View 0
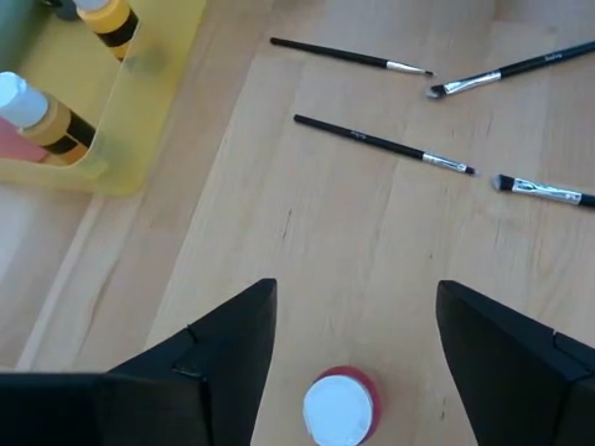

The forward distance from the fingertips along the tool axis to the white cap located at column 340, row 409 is 0.024 metres.
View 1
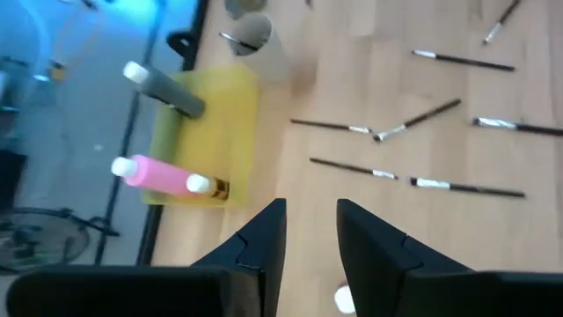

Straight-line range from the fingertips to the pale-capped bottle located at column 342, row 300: 0.254 metres.
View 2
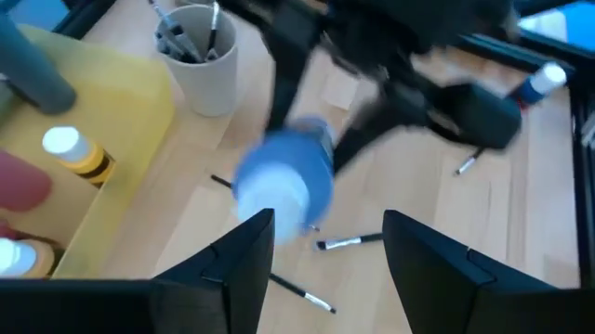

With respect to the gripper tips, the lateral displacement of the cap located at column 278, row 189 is 0.019 metres left.
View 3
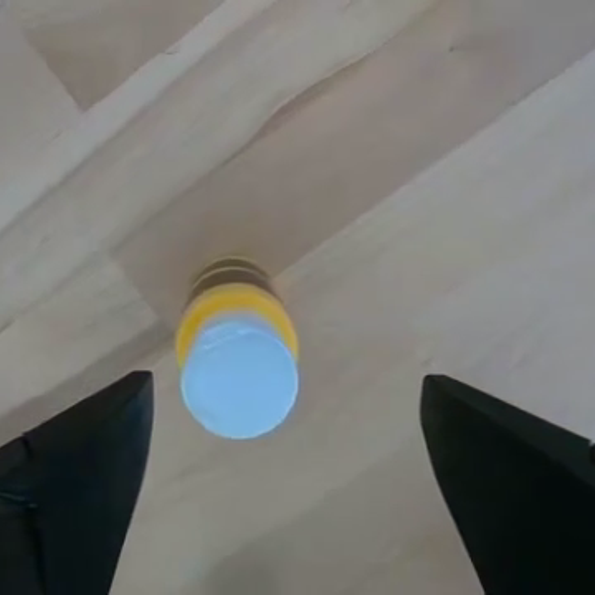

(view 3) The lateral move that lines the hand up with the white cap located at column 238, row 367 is 0.010 metres left.
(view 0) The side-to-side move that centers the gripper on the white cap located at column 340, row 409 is 0.002 metres left.
